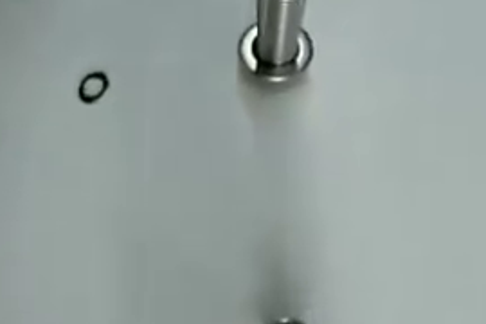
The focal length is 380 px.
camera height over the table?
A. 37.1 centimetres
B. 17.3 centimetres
B
